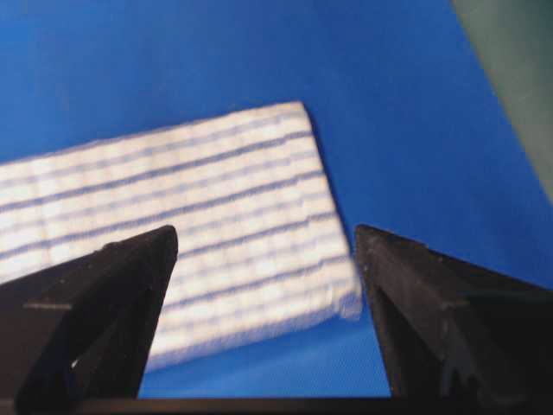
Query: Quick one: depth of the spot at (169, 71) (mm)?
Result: 348mm
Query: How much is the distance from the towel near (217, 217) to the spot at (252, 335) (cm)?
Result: 6.7cm
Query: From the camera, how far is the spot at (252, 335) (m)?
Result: 0.292m
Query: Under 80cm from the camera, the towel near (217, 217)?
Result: yes
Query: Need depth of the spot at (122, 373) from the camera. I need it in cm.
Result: 12.6cm
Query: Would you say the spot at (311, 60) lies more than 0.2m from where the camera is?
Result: yes
